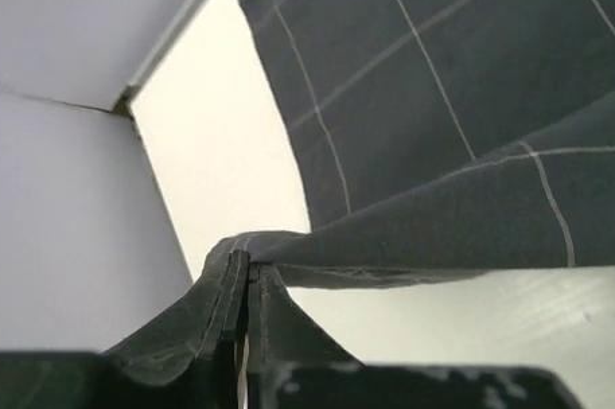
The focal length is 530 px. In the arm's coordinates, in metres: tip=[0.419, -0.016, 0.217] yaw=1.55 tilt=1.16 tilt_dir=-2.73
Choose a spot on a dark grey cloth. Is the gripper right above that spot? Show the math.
Dark grey cloth: pixel (473, 41)
Spot straight below the gripper: (510, 259)
Error right in the image: about -0.015 m
Error up in the image: about 0.128 m
Image right, in the arm's axes = (cos(yaw), sin(yaw)) = (cos(1.55), sin(1.55)) = (0.021, 1.000)
Image up, in the arm's axes = (-sin(yaw), cos(yaw)) = (-1.000, 0.021)
Move = error right * image right + error up * image up = -0.015 * (0.021, 1.000) + 0.128 * (-1.000, 0.021) = (-0.128, -0.012) m
New position = tip + move = (0.419, -0.016) + (-0.128, -0.012) = (0.291, -0.028) m
Length of the move = sqrt((-0.128)^2 + (-0.012)^2) = 0.129 m
Lined up (within 0.02 m)? 0.129 >= 0.02, so no
